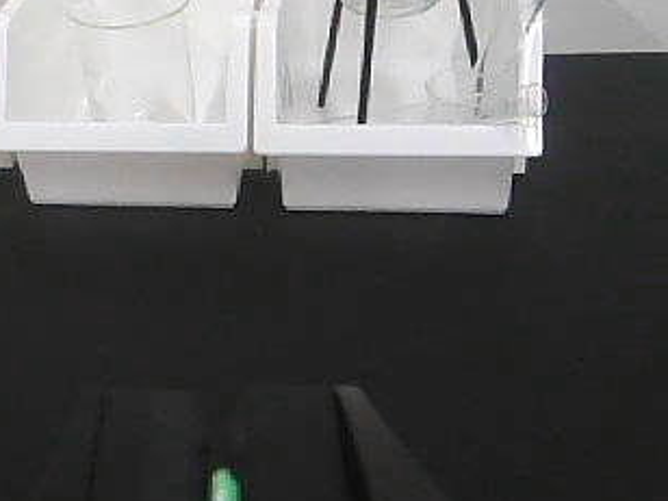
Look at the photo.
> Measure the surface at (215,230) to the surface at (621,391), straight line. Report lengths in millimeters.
Just about 234mm.
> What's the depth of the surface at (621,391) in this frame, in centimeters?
The depth is 50.7cm.
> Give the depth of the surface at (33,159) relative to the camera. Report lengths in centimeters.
61.1cm, roughly.
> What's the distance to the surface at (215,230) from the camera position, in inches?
Depth: 24.1in.
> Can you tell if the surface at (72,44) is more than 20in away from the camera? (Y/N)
Y
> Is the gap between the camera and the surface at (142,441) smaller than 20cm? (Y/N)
Y
